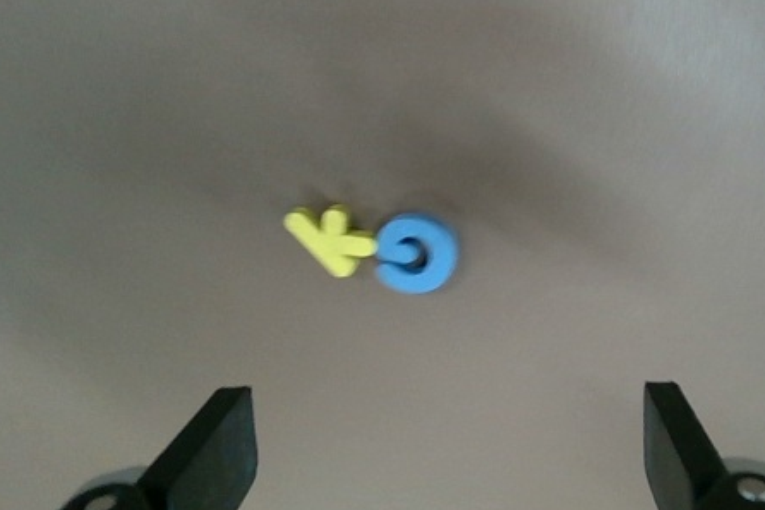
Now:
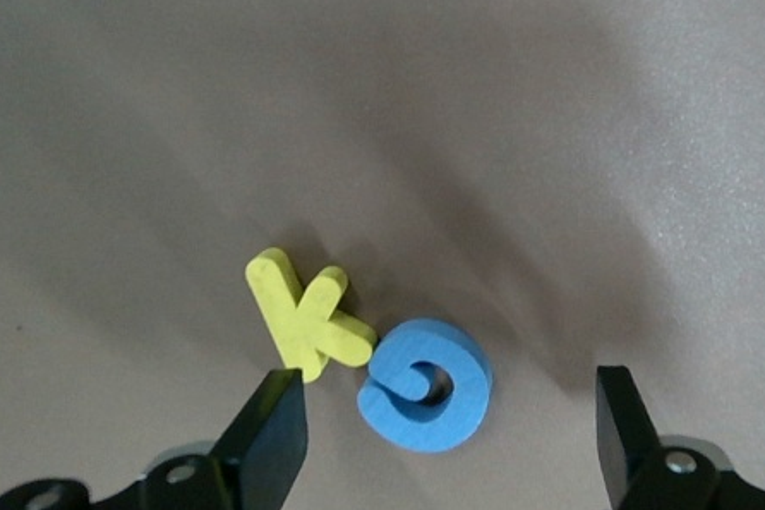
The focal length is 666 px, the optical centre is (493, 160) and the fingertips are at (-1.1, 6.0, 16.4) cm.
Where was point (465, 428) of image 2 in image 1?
[445, 270]
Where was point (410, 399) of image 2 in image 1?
[405, 262]
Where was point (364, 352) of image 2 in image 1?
[372, 246]
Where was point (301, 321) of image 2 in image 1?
[327, 241]
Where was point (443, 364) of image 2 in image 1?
[417, 235]
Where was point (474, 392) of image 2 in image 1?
[437, 244]
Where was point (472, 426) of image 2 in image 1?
[450, 268]
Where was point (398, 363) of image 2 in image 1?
[391, 243]
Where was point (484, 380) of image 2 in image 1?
[441, 235]
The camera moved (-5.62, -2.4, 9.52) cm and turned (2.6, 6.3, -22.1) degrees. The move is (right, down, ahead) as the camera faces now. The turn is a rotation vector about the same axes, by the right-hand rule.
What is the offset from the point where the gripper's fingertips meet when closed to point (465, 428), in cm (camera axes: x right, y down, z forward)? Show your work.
Same point in image 1: (445, 270)
Lens distortion: small
With the camera's turn undone = (445, 270) rotated by (-2.6, -6.3, 22.1) degrees = (327, 262)
Parallax in y = 262 - 428 = -166 px
Pixels from centre = 262 - 160 = 102 px
Depth = (focal length * move down - pixels from centre * move ahead) / parallax = (666 * (-2.4) - 102 * 9.52) / (-166) = (-1598.4 - 971.04) / (-166) = -2569.44 / (-166) = 15.5 cm
Right of the camera = (x - centre x) * depth / focal length = (465 - 493) * 15.5 / 666 = -0.7 cm
Down from the camera = (y - centre y) * depth / focal length = (428 - 160) * 15.5 / 666 = 6.2 cm
From the fingertips = (right, down, depth) - fingertips = (-0.7, 6.2, 15.5) - (-1.1, 6.0, 16.4) = (0.4, 0.2, -0.9) cm
Between the fingers? yes
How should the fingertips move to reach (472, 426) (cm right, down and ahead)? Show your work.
Same point in image 1: (450, 268)
Lens distortion: small
With the camera's turn undone = (450, 268) rotated by (-2.6, -6.3, 22.1) degrees = (332, 262)
Parallax in y = 262 - 426 = -164 px
Pixels from centre = 262 - 160 = 102 px
Depth = (focal length * move down - pixels from centre * move ahead) / parallax = (666 * (-2.4) - 102 * 9.52) / (-164) = (-1598.4 - 971.04) / (-164) = -2569.44 / (-164) = 15.7 cm
Right of the camera = (x - centre x) * depth / focal length = (472 - 493) * 15.7 / 666 = -0.5 cm
Down from the camera = (y - centre y) * depth / focal length = (426 - 160) * 15.7 / 666 = 6.3 cm
From the fingertips = (right, down, depth) - fingertips = (-0.5, 6.3, 15.7) - (-1.1, 6.0, 16.4) = (0.6, 0.3, -0.7) cm
Between the fingers? yes
